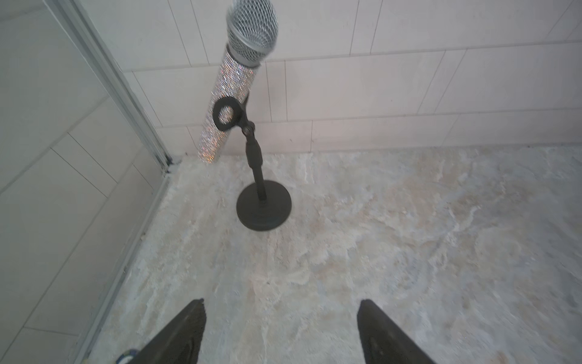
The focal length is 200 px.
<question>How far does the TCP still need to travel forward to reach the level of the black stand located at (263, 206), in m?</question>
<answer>0.278</answer>
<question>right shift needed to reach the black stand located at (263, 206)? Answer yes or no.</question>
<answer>No.</answer>
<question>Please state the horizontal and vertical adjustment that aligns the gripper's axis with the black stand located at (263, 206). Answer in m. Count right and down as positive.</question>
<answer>(-0.037, 0.114)</answer>
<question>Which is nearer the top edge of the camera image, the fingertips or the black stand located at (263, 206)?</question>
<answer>The black stand located at (263, 206).</answer>
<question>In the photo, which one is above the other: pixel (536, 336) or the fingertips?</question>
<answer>The fingertips.</answer>
